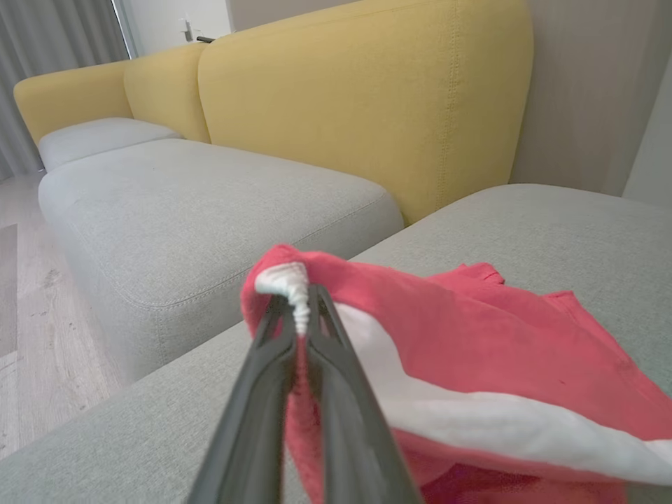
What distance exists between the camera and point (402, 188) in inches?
30.09

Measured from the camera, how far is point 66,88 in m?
1.97

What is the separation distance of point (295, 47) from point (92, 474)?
3.101 feet

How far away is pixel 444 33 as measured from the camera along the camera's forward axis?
2.006ft

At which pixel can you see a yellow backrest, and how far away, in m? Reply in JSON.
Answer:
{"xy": [368, 99], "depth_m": 0.745}

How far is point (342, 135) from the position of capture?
32.93 inches

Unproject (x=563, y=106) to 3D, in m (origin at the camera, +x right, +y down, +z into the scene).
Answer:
(0.486, -0.313, 0.783)

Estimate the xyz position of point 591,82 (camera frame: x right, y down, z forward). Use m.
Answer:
(0.512, -0.341, 0.734)

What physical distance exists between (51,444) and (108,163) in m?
0.99

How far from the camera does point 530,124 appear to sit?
0.83m

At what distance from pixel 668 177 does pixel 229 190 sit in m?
0.93

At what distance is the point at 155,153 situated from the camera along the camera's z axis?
104.0 centimetres

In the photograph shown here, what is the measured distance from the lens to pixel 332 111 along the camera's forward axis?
83.7 cm

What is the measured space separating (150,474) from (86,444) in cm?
7.1

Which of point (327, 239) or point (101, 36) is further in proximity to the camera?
point (101, 36)

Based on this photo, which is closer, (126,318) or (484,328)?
(484,328)

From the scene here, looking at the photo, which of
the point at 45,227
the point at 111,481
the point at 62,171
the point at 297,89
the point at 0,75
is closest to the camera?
the point at 111,481

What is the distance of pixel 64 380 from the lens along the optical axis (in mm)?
735
